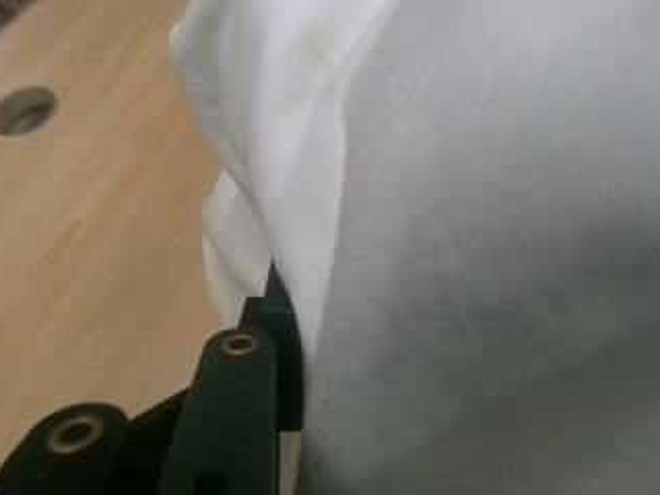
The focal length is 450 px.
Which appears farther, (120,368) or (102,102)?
(102,102)

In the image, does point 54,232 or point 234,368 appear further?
point 54,232

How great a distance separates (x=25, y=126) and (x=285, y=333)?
1.081ft

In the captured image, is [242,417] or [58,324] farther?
[58,324]

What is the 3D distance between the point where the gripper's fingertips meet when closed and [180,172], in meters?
0.21

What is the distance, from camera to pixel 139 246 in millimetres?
260

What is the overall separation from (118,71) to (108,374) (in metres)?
0.23

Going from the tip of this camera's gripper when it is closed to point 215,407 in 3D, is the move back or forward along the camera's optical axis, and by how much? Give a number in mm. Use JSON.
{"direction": "back", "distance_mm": 55}

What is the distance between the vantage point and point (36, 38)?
1.172 feet

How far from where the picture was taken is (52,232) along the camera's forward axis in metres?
0.27

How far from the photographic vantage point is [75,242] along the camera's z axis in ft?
0.86

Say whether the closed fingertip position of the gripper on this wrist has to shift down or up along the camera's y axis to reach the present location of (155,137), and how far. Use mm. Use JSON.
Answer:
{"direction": "up", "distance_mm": 83}

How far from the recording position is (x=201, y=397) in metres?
0.06

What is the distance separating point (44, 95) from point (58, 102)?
0.02m

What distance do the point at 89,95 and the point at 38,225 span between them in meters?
0.11

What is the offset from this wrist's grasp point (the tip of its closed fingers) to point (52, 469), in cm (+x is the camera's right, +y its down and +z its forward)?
(-3.6, 1.8, -6.4)

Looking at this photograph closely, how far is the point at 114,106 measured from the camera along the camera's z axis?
31.6 centimetres

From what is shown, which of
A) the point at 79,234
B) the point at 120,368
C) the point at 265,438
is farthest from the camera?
the point at 79,234

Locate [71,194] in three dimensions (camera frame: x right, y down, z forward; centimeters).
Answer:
(-16.7, -3.4, 28.0)

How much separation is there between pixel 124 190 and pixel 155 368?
12.0 cm

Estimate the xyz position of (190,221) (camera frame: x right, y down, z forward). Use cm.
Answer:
(-8.4, -1.6, 26.7)

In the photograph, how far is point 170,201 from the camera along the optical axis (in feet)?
0.90

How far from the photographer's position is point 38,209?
0.903 ft

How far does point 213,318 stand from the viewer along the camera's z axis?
23.7cm

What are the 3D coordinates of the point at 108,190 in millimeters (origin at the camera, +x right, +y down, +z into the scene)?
(-142, -36, 280)

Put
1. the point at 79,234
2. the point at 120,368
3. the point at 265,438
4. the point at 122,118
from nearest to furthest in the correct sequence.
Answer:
the point at 265,438, the point at 120,368, the point at 79,234, the point at 122,118

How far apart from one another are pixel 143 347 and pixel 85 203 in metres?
0.11
